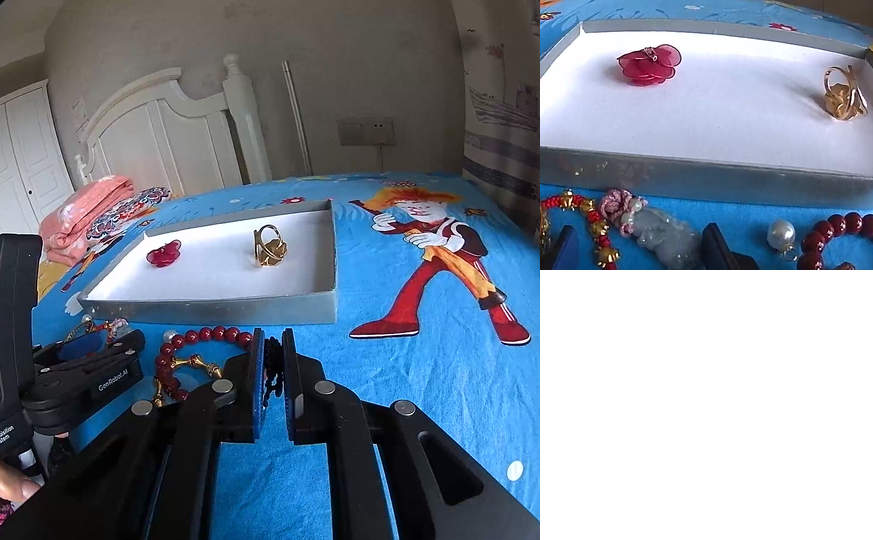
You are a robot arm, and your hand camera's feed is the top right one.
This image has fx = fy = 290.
Is the spot at (674, 73) nearer to the camera than the silver tray seen at (688, 176), or the other way round?
silver tray seen at (688, 176)
Which of the spot at (808, 48) and the red flower seen at (649, 63) is at the greater distance from the camera?
spot at (808, 48)
What's the camera depth reading for the pale jade pendant seen at (670, 244) in millimetres? Digits only.
115
